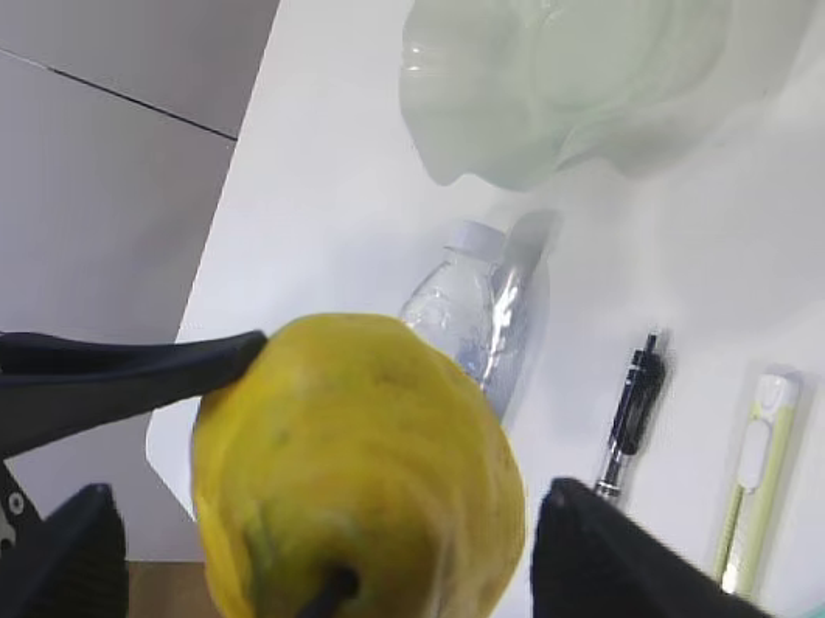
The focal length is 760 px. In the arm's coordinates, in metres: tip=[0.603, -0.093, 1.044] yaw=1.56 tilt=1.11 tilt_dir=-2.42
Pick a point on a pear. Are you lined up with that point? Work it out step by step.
Pear: at (359, 483)
Going straight down, the gripper lands at: (323, 503)
Gap right in the image ≈ 0.008 m
Gap up in the image ≈ 0.002 m
Image right, in the arm's axes = (cos(yaw), sin(yaw)) = (cos(1.56), sin(1.56)) = (0.011, 1.000)
Image up, in the arm's axes = (-sin(yaw), cos(yaw)) = (-1.000, 0.011)
Move = gap right · image right + gap up · image up = 0.008 · (0.011, 1.000) + 0.002 · (-1.000, 0.011) = (-0.002, 0.008) m
Target = tip + move = (0.603, -0.093) + (-0.002, 0.008) = (0.601, -0.085) m
Distance to move = √((-0.002)² + 0.008²) = 0.008 m
Lined up (within 0.02 m)? 0.008 < 0.02, so yes
